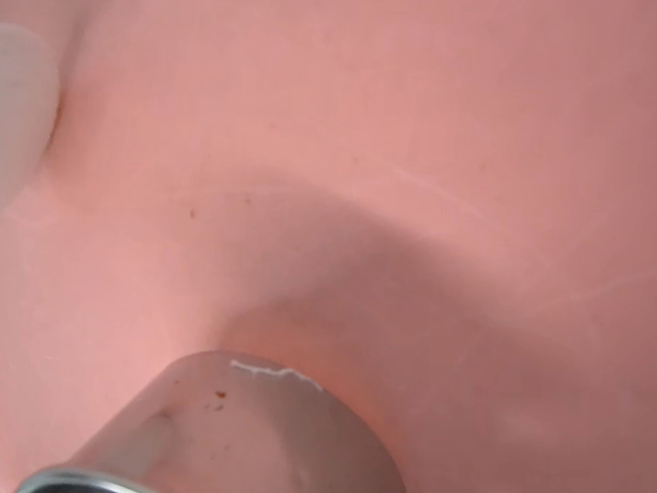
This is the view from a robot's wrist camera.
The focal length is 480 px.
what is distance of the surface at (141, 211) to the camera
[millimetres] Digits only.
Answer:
114
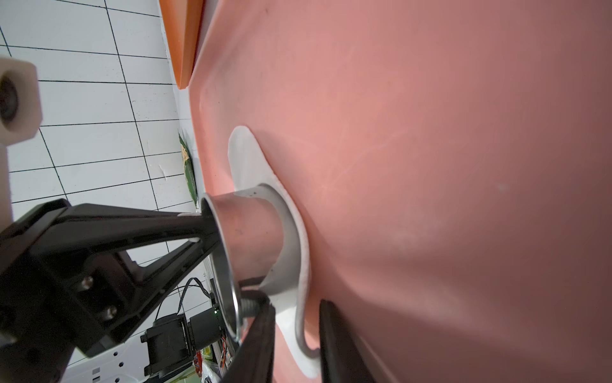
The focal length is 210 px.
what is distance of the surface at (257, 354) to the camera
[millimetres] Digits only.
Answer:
66
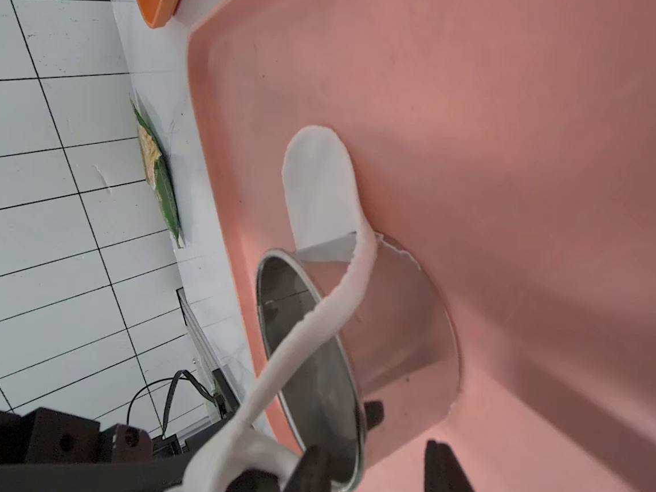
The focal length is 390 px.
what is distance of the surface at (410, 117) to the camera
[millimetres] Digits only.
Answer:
105
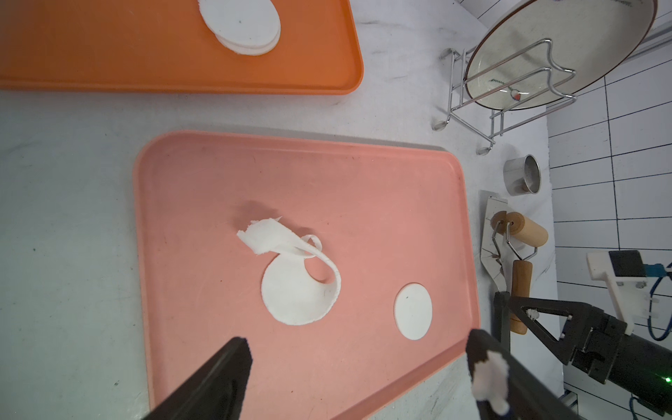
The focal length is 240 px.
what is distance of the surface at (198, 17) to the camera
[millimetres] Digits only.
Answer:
200
